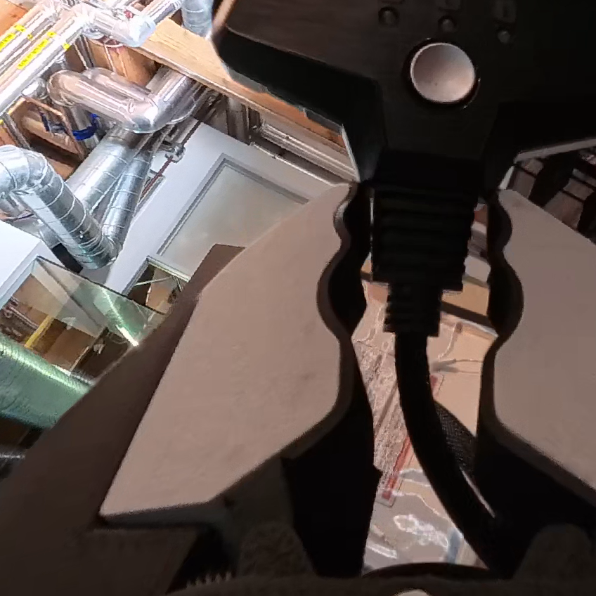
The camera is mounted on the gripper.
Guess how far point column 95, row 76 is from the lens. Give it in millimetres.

3636 millimetres

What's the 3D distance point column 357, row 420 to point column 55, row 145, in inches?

177.9 inches

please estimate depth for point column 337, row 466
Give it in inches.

2.9 inches

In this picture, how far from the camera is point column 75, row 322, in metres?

4.235 metres

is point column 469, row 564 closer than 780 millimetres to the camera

Yes

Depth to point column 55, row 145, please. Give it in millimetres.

4194 millimetres

